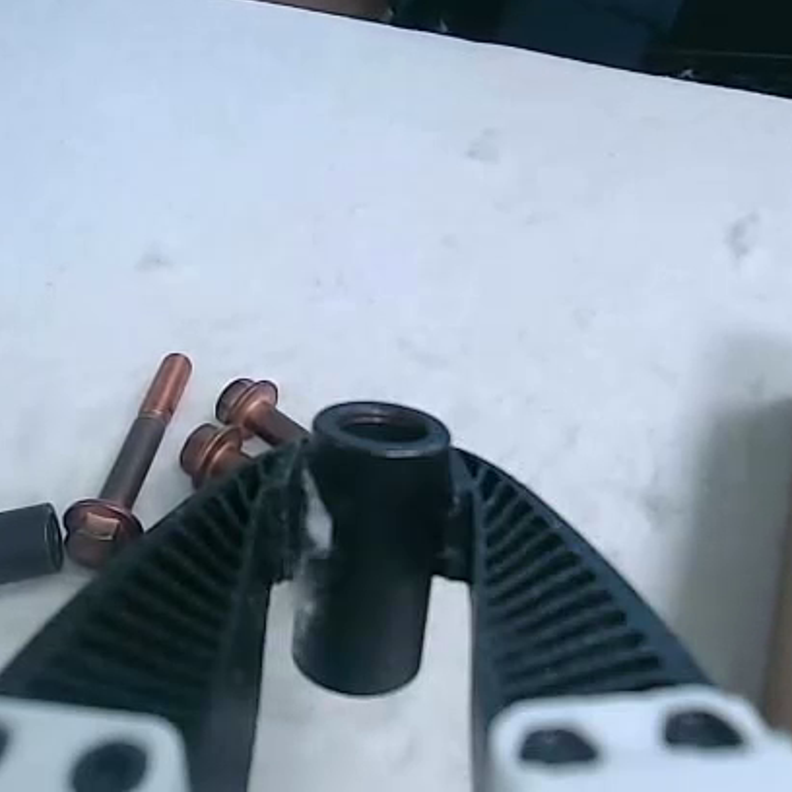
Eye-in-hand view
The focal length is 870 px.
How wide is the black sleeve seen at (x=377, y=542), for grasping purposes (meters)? I'd put it at 0.020 m.
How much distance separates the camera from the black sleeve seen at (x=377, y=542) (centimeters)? The depth is 12.5 cm.
